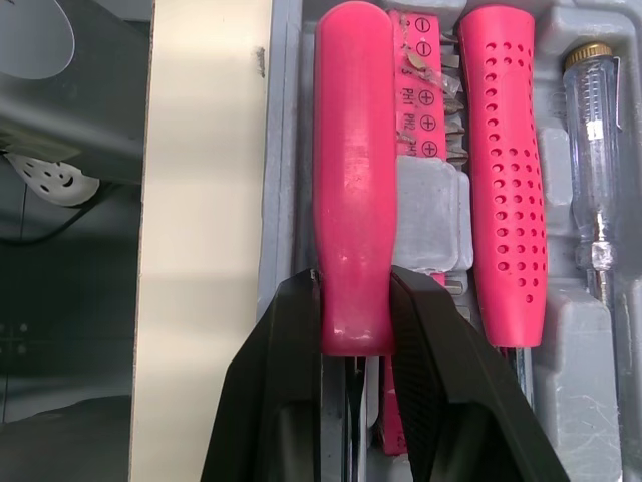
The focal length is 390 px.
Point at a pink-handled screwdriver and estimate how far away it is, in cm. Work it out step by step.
Position in the image: (353, 181)
Edges: (316, 242), (393, 242)
Apparent size = 393 − 316 = 77 px
Actual size ≈ 1.8 cm
Distance = focal length × actual size ÷ apparent size = 390 × 1.8 ÷ 77 = 9.1 cm
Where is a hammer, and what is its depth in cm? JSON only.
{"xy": [507, 181], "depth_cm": 10.8}
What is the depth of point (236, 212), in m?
0.121
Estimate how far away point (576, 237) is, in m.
0.121
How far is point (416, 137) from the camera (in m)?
0.109
